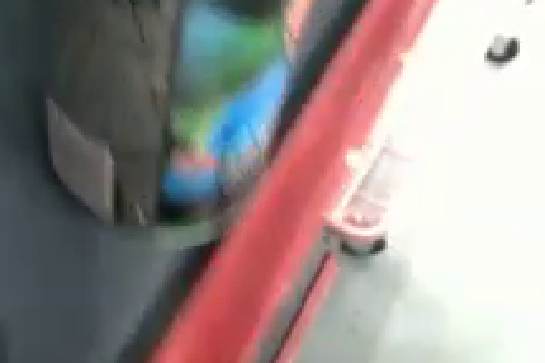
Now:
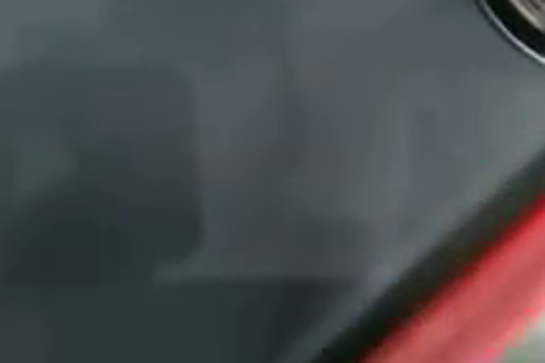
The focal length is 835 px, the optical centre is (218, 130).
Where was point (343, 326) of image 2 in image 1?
out of view
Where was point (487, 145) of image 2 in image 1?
[97, 323]
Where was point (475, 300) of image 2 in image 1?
out of view
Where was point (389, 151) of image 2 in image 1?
[15, 355]
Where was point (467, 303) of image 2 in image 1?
out of view
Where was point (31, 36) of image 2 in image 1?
out of view
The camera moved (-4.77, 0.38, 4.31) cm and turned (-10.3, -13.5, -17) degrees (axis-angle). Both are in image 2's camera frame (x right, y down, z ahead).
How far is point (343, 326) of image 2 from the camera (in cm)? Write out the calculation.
Match in image 1: out of view, so can't triangulate
Estimated depth ~ 17.2 cm
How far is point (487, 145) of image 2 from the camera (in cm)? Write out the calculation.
Match in image 1: (97, 323)
Lens distortion: small
Corrected for the turn = (97, 323) rotated by (10.3, 13.5, 17) degrees = (265, 156)
Disparity in x = 265 - 487 = -222 px
Pixels from centre = 265 - 218 = 47 px
Depth = (focal length * move right - pixels from centre * move ahead) / disparity = (835 * (-4.77) - 47 * 4.31) / (-222) = (-3982.95 - 202.57) / (-222) = -4185.52 / (-222) = 18.9 cm
